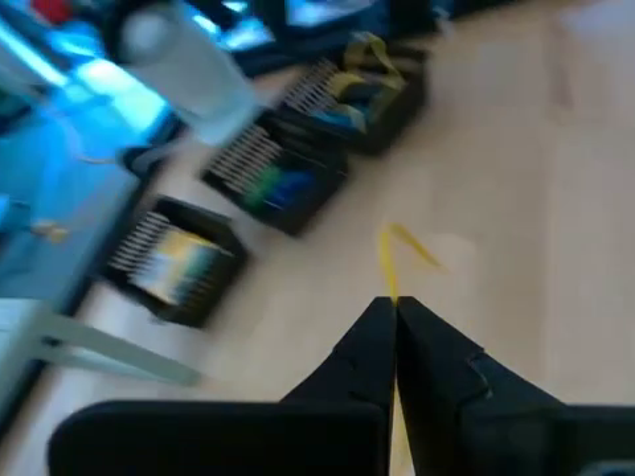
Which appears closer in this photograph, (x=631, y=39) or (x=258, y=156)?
(x=631, y=39)

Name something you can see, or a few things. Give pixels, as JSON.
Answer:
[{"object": "thin yellow rubber band", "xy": [390, 270]}]

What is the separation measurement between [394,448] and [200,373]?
0.650 feet

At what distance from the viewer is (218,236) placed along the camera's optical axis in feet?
1.444

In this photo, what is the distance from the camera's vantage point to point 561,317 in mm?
263

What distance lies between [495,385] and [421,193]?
0.333m

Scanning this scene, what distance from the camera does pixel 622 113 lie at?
32.2cm

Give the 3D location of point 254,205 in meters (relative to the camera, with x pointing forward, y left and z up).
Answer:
(0.471, 0.067, 0.035)

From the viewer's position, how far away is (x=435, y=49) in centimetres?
49.1

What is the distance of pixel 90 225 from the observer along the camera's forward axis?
2.641m

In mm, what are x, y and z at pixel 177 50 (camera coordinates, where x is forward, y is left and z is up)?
(505, 159, 215)

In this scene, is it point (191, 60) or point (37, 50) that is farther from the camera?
point (37, 50)

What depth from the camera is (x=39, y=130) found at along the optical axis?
163.89 inches

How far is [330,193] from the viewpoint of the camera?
1.380 ft

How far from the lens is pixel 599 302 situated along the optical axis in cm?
25.6

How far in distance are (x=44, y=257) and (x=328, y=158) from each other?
9.384 ft

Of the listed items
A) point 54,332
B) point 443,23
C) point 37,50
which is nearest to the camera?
point 54,332

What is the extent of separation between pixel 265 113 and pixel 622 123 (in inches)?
13.84
